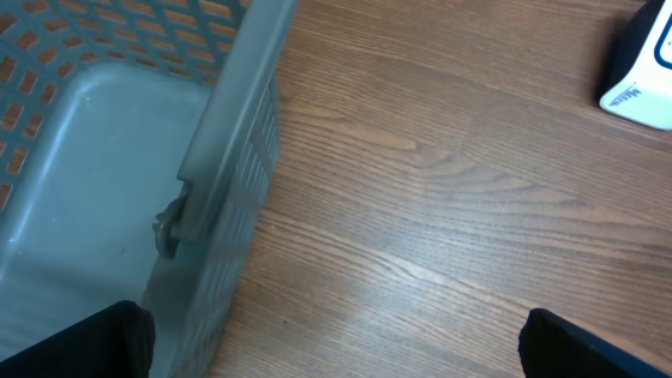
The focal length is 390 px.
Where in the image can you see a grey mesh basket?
(93,151)

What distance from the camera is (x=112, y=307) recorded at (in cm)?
8.7

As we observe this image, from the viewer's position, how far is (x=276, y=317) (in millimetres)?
386

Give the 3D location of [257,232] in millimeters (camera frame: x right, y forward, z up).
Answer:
(-81, 399, -44)

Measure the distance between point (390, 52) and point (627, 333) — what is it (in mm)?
376

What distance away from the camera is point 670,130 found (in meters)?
0.420

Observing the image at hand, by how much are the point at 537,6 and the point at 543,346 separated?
47.1 cm

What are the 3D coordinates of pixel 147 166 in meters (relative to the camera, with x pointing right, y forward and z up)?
(-0.190, 0.388, 0.023)

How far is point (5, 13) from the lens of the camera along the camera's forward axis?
0.303 m

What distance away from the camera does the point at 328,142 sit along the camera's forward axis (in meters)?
0.416

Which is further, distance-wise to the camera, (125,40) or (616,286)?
(616,286)

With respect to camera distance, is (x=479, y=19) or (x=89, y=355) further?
(x=479, y=19)

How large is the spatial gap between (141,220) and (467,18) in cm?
41.3

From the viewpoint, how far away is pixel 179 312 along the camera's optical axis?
15.4cm

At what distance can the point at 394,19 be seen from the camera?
0.442 m

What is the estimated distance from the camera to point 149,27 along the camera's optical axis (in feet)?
1.059

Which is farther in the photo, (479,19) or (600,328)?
(479,19)

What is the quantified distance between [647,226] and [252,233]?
406mm
